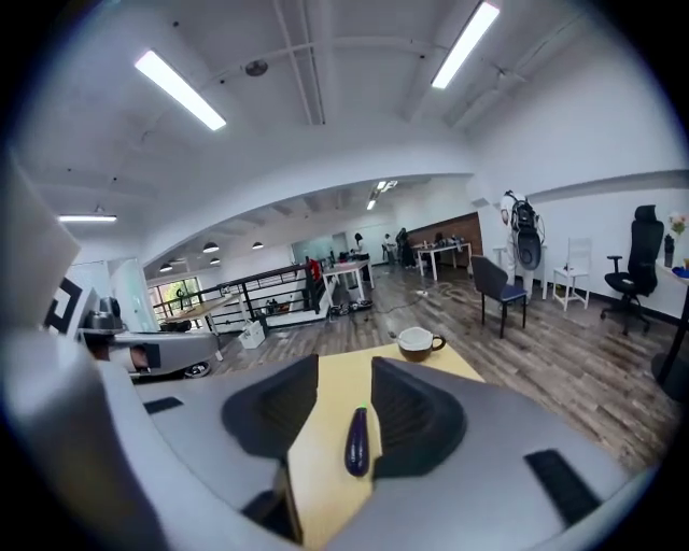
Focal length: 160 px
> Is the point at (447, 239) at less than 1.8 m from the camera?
No.
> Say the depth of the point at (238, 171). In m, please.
Around 2.424 m.
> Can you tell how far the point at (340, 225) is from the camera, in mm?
Around 5789 mm.
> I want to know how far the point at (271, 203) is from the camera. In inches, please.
Around 101.8 in.
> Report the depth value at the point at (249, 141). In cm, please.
Around 230.1 cm.
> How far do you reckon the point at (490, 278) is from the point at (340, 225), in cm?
Around 520.2 cm.
